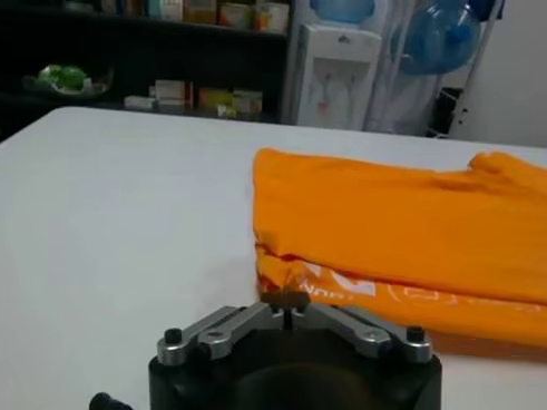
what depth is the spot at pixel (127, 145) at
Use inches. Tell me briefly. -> It's roughly 19.1 inches from the lens.
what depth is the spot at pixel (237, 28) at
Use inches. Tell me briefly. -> It's roughly 61.3 inches from the lens.
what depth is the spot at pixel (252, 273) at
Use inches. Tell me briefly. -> It's roughly 11.6 inches from the lens.
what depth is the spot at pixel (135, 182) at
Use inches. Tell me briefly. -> It's roughly 15.9 inches from the lens.
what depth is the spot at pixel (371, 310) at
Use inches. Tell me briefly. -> It's roughly 10.7 inches from the lens.
